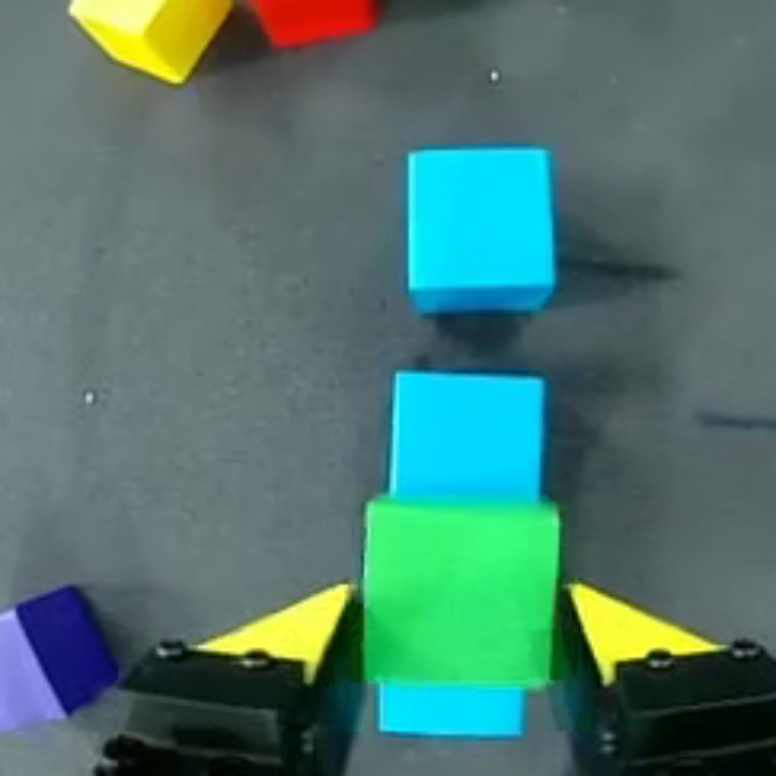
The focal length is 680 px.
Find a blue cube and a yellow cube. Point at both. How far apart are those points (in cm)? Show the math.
Blue cube: at (480, 205), depth ≈ 13.6 cm
Yellow cube: at (154, 4), depth ≈ 13.9 cm
Difference across the image ≈ 10.0 cm
Depth difference = 13.9 − 13.6 = 0.3 cm
Straight-line distance = √(difference across the image² + depth difference²) = √(10.0² + 0.3²) = 10.0 cm
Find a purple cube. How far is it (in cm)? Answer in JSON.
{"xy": [33, 662], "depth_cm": 12.3}
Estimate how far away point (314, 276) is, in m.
0.164
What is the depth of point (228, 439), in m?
0.160
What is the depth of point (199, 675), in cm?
6.9
